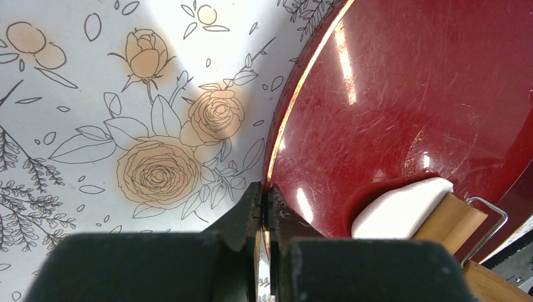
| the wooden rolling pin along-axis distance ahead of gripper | 1.2 cm |
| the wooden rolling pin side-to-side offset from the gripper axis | 14.7 cm right |
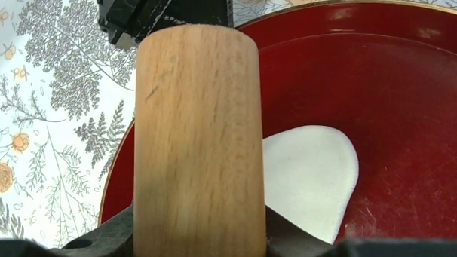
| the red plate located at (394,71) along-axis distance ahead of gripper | 7.9 cm |
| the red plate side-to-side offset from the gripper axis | 11.9 cm right |
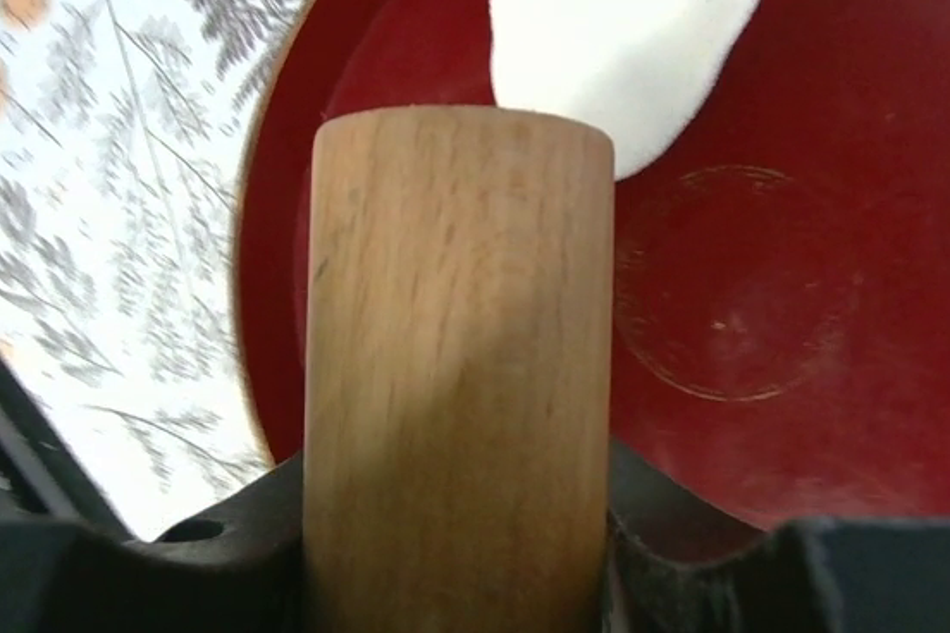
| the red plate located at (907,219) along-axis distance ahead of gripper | 7.2 cm |
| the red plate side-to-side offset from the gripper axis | 12.5 cm right |
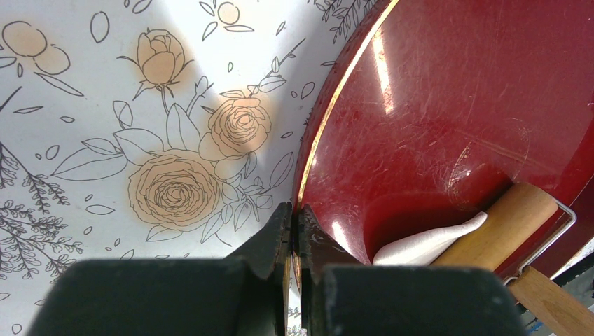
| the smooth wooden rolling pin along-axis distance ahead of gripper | 2.7 cm |
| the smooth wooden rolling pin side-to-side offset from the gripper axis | 15.2 cm right |
